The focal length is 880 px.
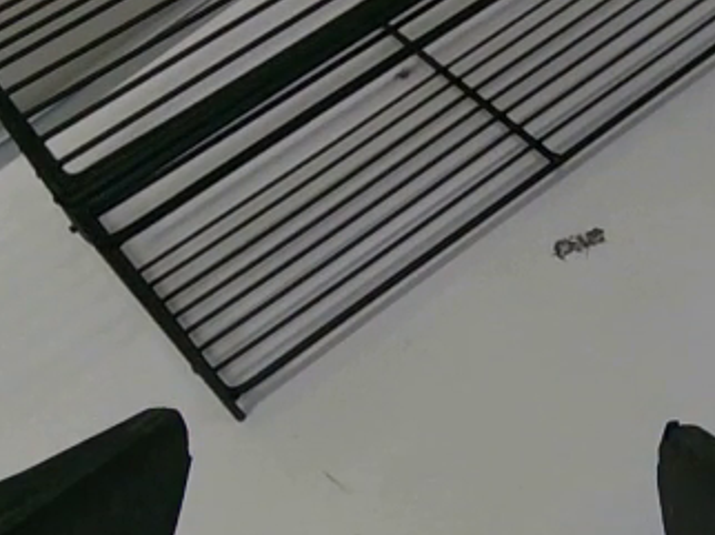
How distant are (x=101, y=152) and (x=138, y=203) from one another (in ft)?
0.183

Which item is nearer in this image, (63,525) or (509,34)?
(63,525)

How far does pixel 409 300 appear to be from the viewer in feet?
1.474

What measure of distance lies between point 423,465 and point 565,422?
0.225 feet

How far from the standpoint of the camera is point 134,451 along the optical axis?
131 mm

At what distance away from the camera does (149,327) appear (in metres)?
0.477

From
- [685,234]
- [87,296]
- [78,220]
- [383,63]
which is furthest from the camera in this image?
[383,63]

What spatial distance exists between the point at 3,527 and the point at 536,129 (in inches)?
17.19

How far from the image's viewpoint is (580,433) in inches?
15.23

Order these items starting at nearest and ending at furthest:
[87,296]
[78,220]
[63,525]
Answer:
[63,525]
[78,220]
[87,296]

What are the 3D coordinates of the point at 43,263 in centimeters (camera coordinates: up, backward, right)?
(0.1, -52.0, -17.7)

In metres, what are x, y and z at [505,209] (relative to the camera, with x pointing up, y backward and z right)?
(0.031, -0.470, 0.080)

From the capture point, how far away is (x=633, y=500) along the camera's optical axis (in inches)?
14.31

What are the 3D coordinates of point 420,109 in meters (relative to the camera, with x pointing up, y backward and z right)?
(0.092, -0.524, 0.039)

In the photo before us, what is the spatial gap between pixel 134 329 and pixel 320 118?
16.6 centimetres

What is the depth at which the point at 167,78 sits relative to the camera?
1.933 ft

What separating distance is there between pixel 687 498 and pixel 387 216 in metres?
0.365

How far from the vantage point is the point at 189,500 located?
1.353 feet

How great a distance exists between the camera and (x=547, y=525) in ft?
1.203

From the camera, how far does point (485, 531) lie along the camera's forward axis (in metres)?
0.371

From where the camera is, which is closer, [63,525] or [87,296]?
[63,525]

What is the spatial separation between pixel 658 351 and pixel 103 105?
1.200ft

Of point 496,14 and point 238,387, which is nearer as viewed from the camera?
point 238,387
